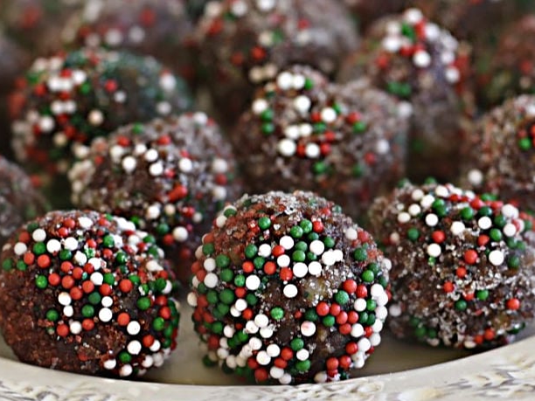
### From this photo, how wide is the chocolate truffle near (288, 291)? No need to be exact. Tell me briefly.
For the chocolate truffle near (288, 291), the width is 29 mm.

